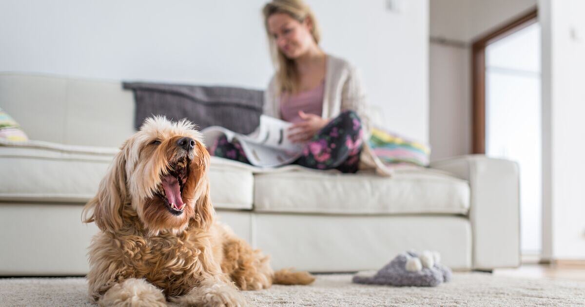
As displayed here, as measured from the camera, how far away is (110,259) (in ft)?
3.90

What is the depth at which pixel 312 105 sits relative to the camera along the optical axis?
2.67 m

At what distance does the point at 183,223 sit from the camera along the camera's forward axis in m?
1.21

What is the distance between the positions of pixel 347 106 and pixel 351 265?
877 millimetres

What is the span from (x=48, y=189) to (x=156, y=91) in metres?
1.19

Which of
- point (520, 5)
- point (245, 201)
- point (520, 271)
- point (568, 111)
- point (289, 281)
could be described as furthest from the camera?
point (520, 5)

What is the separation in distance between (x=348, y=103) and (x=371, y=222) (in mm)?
704

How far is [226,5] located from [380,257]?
87.4 inches

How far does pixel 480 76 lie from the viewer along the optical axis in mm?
5996

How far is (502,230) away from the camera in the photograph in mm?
2471

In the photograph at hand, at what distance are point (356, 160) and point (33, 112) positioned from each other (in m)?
1.80

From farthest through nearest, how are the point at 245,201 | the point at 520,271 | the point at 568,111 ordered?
the point at 568,111 → the point at 520,271 → the point at 245,201

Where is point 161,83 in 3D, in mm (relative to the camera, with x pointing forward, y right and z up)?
(2943, -812, 435)

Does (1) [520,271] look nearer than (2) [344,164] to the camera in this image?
No

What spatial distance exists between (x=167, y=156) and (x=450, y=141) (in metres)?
5.46

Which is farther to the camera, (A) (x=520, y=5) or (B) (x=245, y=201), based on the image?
(A) (x=520, y=5)

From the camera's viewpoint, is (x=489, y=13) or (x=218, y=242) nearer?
(x=218, y=242)

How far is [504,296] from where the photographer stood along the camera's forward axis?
148 centimetres

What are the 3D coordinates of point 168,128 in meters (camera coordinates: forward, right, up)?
(1.26, -0.33, 0.07)

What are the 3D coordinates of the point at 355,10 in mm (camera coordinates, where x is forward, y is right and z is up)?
(3893, 516, 1165)

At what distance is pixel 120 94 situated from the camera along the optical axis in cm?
283

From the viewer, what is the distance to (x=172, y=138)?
3.87 ft

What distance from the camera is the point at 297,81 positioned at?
2.79 meters
